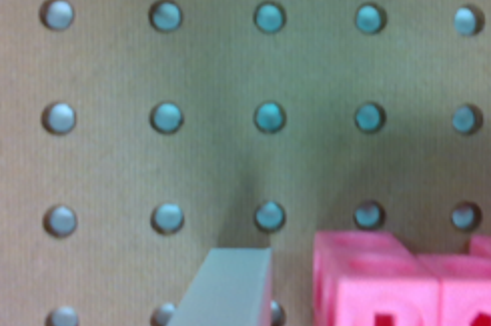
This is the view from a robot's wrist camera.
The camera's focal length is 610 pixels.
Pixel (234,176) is 0.0 centimeters above the table.
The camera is 15.4 centimeters above the table.
